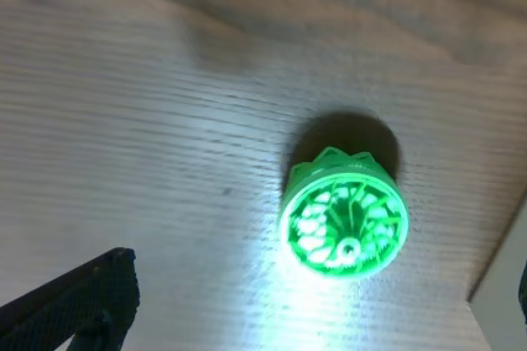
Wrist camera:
Query: Tell me the along-axis distance from the gripper's tips to the green toy. Reply in plain English.
Result: Along the tool axis, the green toy sits beyond the tool tip by 0.048 metres.
Query: How far apart sideways are the gripper tips and the green toy, and in what direction? Reply in plain English.
Result: The arm's lateral step to align the jaws with the green toy is 0.008 metres to the right.
